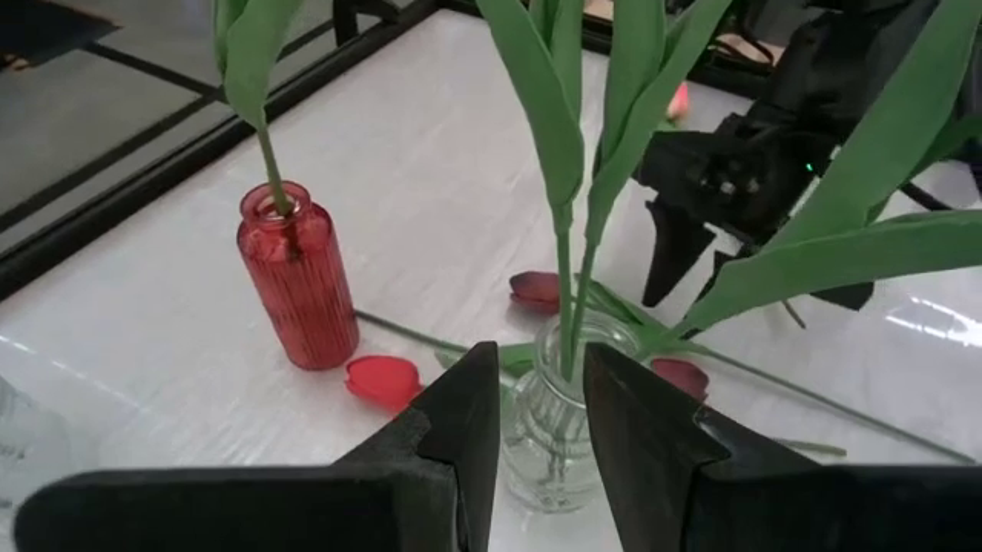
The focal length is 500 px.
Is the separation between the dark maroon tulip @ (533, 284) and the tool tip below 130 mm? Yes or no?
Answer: no
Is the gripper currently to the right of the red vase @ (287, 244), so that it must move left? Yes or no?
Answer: yes
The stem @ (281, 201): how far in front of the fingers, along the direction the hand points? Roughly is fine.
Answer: 16 cm
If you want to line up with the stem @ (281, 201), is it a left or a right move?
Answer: left
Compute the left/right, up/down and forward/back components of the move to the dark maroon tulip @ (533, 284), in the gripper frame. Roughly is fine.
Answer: right by 2 cm, then down by 8 cm, then forward by 26 cm
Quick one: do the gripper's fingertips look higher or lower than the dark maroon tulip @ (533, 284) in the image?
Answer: lower
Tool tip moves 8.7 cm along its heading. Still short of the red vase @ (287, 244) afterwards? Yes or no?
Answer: yes
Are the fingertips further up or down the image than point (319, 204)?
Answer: down
